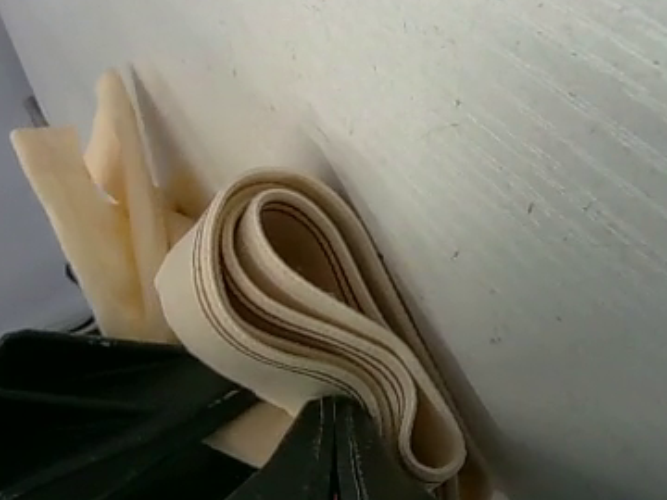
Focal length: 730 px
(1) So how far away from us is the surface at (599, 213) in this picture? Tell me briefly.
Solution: The surface at (599, 213) is at a depth of 0.076 m.
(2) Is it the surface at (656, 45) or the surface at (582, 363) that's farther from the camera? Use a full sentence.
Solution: Of the surface at (656, 45) and the surface at (582, 363), the more distant from the viewpoint is the surface at (582, 363).
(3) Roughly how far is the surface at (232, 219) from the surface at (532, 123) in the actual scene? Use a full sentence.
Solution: From the surface at (232, 219) to the surface at (532, 123) it is 0.064 m.
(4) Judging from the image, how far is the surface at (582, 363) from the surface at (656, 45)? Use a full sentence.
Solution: The vector from the surface at (582, 363) to the surface at (656, 45) has a length of 0.044 m.
